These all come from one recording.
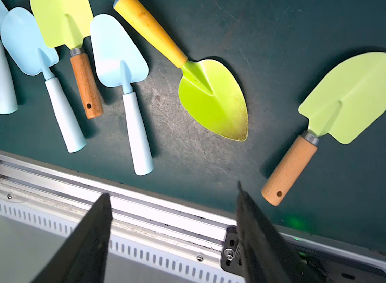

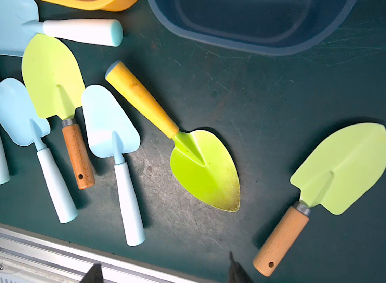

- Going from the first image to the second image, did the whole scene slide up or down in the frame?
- Down
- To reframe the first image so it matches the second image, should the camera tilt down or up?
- Up
